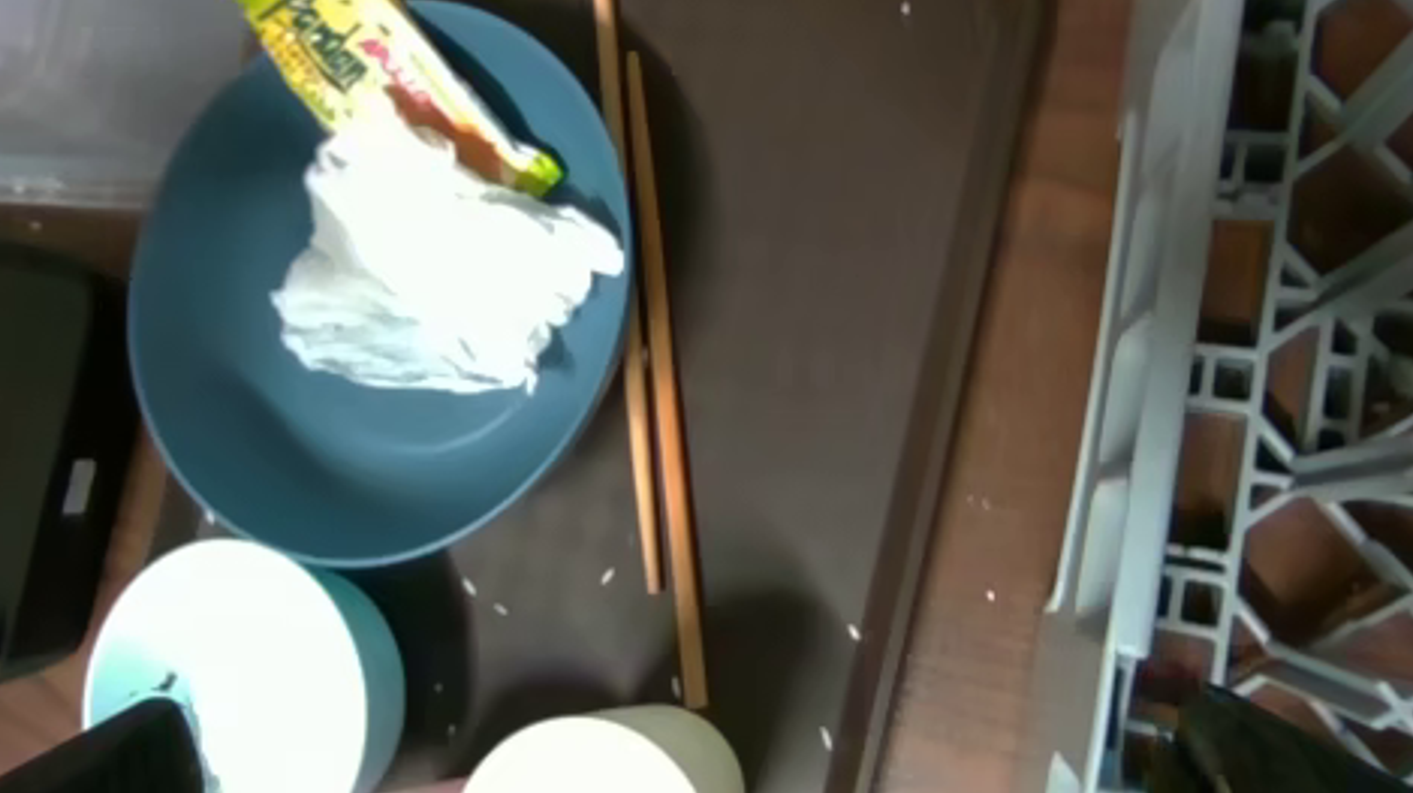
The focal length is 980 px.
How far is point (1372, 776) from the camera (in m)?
0.074
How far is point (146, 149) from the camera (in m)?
0.385
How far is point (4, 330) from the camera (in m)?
0.446
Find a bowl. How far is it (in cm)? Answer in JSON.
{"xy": [347, 471], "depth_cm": 37.9}
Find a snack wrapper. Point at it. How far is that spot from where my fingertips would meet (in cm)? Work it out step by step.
Where the fingertips would meet: at (660, 780), depth: about 9.5 cm
Snack wrapper: at (354, 52), depth: about 34.6 cm
Ahead = object depth - fingertip depth = 34.6 - 9.5 = 25.1 cm
Right of the fingertips: about -10.9 cm
Down from the fingertips: about -16.5 cm
Distance = sqrt(ahead^2 + right^2 + down^2) = sqrt(25.1^2 + (-10.9)^2 + (-16.5)^2) = 32.0 cm
